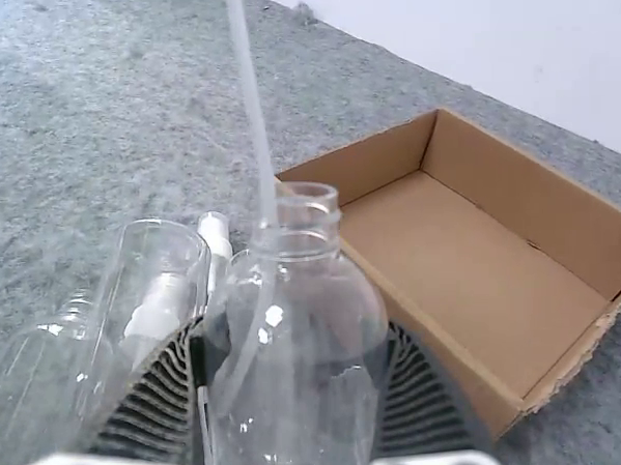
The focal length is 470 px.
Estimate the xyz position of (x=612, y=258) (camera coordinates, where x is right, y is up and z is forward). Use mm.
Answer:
(179, -15, 277)

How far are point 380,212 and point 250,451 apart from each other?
0.24 metres

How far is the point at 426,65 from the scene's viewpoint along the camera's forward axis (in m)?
0.52

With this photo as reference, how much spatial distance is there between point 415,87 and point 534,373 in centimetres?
33.8

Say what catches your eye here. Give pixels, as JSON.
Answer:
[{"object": "thin clear tube", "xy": [249, 105]}]

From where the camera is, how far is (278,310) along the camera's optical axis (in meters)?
0.10

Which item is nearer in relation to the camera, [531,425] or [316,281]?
[316,281]

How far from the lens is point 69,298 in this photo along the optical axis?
9.57 inches

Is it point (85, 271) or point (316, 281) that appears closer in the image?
point (316, 281)

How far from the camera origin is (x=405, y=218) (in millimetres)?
331

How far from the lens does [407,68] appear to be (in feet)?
1.73

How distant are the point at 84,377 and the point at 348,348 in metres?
0.15

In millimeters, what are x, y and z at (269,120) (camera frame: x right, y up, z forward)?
(-38, 102, 427)

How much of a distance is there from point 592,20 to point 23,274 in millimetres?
458

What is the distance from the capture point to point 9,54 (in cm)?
44.2

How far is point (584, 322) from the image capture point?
27.8cm

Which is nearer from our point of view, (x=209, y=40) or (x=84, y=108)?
(x=84, y=108)

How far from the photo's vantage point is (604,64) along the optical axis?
400mm
